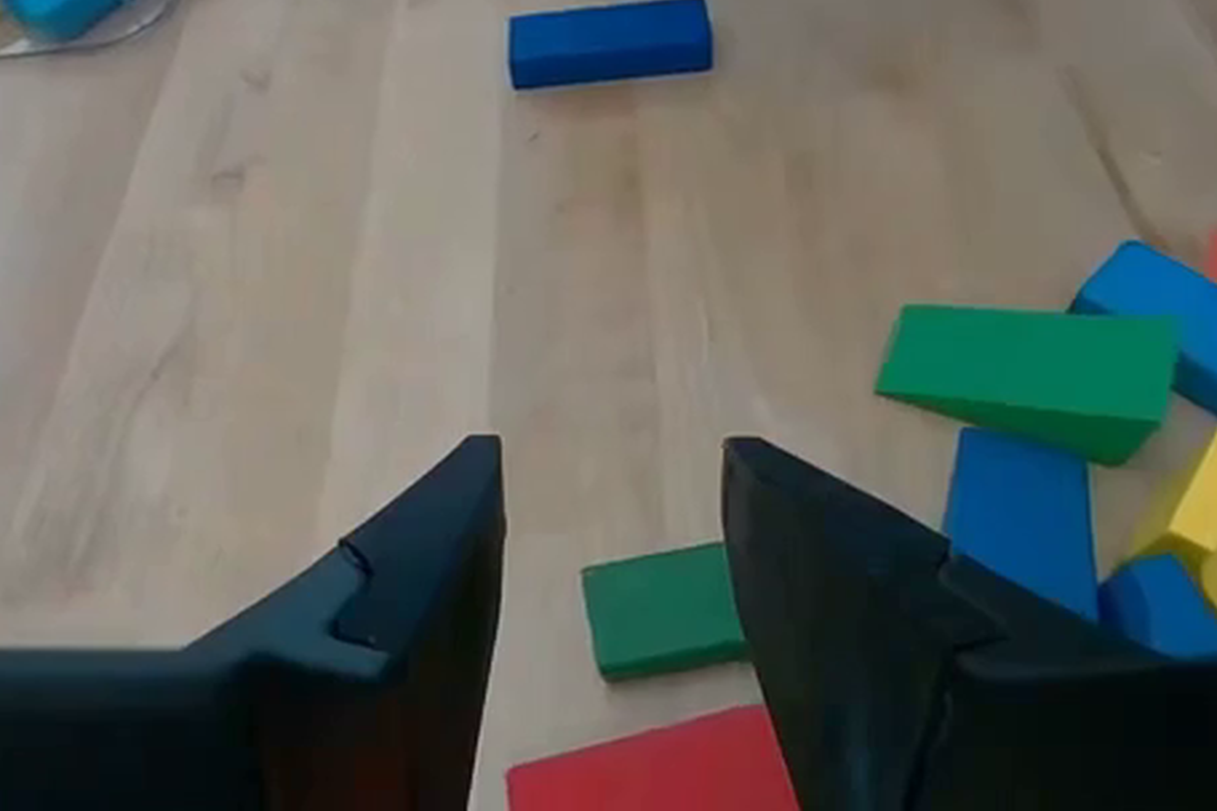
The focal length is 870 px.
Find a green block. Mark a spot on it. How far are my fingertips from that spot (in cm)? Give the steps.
Where the fingertips would meet: pixel (612, 490), depth: about 11.0 cm
Green block: pixel (665, 606), depth: about 19.6 cm
Forward = object depth - fingertip depth = 19.6 - 11.0 = 8.6 cm
Right of the fingertips: about 2.0 cm
Down from the fingertips: about 4.2 cm
Distance = sqrt(forward^2 + right^2 + down^2) = sqrt(8.6^2 + 2.0^2 + 4.2^2) = 9.8 cm
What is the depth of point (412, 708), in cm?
6.3
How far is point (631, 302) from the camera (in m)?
0.26
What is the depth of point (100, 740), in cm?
3.7
